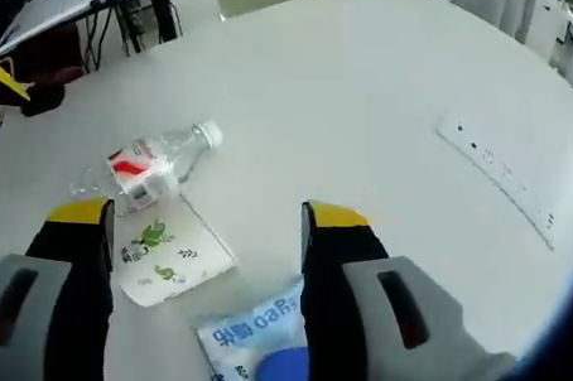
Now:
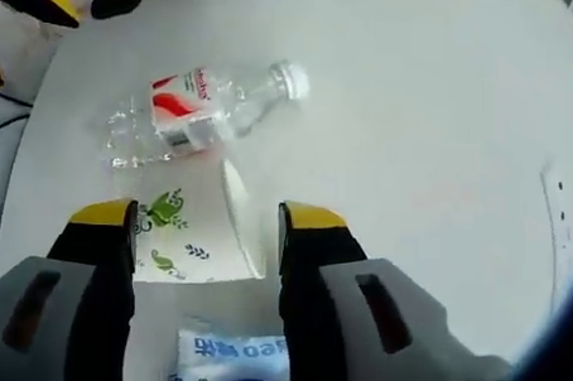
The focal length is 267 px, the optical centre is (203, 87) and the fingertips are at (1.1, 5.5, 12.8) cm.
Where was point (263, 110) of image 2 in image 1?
[192, 161]
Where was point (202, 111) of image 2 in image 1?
[153, 167]
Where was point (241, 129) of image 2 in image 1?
[181, 178]
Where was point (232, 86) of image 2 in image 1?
[168, 144]
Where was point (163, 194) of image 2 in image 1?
[146, 227]
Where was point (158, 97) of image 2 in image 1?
[116, 165]
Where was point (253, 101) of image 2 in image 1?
[185, 154]
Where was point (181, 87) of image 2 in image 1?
[131, 154]
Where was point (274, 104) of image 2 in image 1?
[199, 154]
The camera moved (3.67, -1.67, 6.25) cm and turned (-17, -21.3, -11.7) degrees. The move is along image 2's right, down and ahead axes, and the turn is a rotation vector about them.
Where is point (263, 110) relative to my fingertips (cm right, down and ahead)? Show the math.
Same point in image 1: (192, 161)
Lens distortion: small
Corrected for the turn = (192, 161) rotated by (17, 21.3, 11.7) degrees = (286, 88)
Parallax in x = 286 − 263 = 23 px
Pixels from centre = 286 − 203 = 83 px
Depth = (focal length × move right − pixels from centre × move ahead) ÷ parallax = (267 × 3.67 − 83 × 6.25) ÷ 23 = (979.89 − 518.75) ÷ 23 = 461.14 ÷ 23 = 20.0 cm
Right of the camera = (x − centre x) × depth ÷ focal length = (263 − 203) × 20.0 ÷ 267 = 4.5 cm
Down from the camera = (y − centre y) × depth ÷ focal length = (110 − 87) × 20.0 ÷ 267 = 1.7 cm
From the fingertips = (right, down, depth) − fingertips = (4.5, 1.7, 20.0) − (1.1, 5.5, 12.8) = (3.4, -3.8, 7.2) cm
If I closed now, would that point be between the fingertips? no
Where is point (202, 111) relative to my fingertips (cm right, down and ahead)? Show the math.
Same point in image 1: (153, 167)
Lens distortion: too large to triangulate
Estimated depth ≈ 17.5 cm
Right of the camera = (x − centre x) × depth ÷ focal length = (202 − 203) × 17.5 ÷ 267 = -0.1 cm
Down from the camera = (y − centre y) × depth ÷ focal length = (111 − 87) × 17.5 ÷ 267 = 1.6 cm
From the fingertips = (right, down, depth) − fingertips = (-0.1, 1.6, 17.5) − (1.1, 5.5, 12.8) = (-1.2, -3.9, 4.7) cm
If I closed now, would that point be between the fingertips? no
